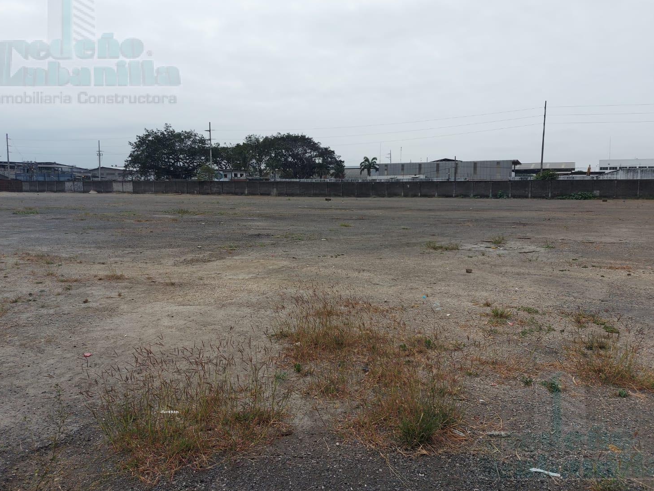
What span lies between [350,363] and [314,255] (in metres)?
5.91

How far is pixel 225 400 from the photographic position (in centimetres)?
315

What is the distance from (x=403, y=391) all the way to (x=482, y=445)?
2.18 ft

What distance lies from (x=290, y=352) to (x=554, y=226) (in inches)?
602

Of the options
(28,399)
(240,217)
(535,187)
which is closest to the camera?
(28,399)

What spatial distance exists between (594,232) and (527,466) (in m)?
14.3

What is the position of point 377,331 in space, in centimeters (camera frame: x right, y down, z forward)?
(54, 92, 464)

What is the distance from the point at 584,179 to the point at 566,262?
126ft

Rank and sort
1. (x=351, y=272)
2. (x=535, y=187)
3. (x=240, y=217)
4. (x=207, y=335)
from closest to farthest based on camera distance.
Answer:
(x=207, y=335)
(x=351, y=272)
(x=240, y=217)
(x=535, y=187)

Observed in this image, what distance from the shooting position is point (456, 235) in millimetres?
13626

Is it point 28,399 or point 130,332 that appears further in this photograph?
point 130,332

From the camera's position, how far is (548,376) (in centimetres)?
372

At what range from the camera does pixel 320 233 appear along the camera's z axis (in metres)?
14.2

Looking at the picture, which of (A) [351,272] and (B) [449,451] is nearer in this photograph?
(B) [449,451]

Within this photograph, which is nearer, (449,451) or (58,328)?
(449,451)

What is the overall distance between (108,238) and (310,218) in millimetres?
9647

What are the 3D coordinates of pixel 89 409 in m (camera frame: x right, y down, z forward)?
(-1.75, 1.21, 3.19)

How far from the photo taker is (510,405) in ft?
10.7

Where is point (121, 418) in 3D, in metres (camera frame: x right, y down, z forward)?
(-1.37, 1.15, 2.90)

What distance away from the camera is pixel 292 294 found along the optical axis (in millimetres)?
6304

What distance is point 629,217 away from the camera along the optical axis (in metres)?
20.5

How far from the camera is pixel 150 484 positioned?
2.43m

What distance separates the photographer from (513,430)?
2.95 m
